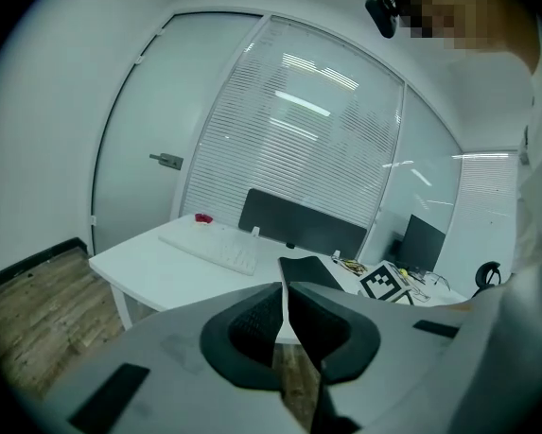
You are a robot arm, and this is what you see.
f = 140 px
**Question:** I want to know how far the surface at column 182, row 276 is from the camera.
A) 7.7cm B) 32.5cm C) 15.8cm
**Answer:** B)

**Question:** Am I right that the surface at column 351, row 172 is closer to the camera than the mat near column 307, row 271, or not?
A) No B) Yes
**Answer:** A)

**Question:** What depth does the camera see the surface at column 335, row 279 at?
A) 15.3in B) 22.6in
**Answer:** B)

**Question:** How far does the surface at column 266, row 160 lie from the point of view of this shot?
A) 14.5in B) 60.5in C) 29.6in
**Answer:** C)

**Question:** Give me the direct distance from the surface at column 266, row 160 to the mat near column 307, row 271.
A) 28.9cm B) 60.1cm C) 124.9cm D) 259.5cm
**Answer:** B)

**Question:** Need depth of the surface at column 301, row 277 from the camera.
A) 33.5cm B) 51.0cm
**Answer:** B)

